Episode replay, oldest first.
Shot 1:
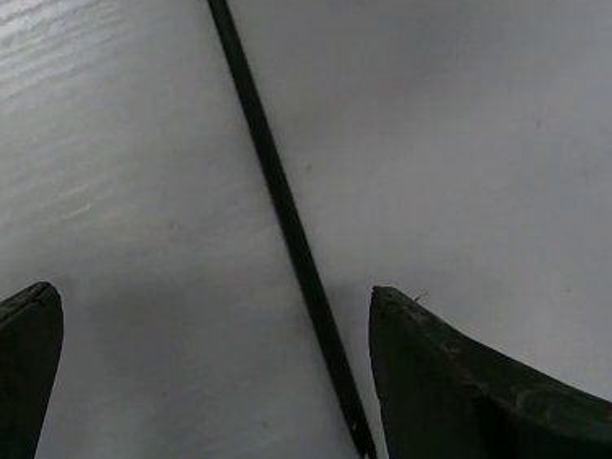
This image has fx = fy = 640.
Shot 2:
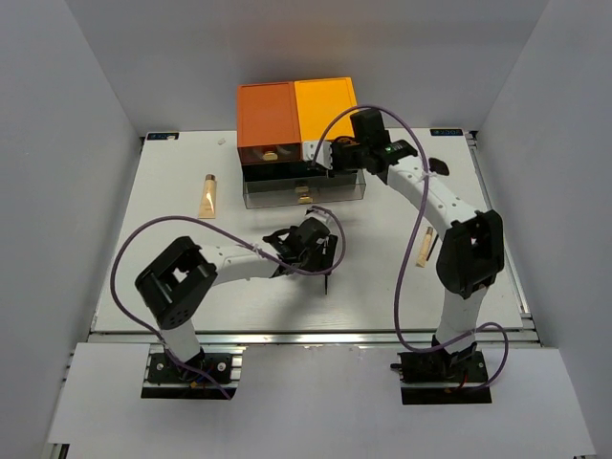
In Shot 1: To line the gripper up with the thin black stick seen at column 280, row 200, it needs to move 1.7 centimeters to the right.
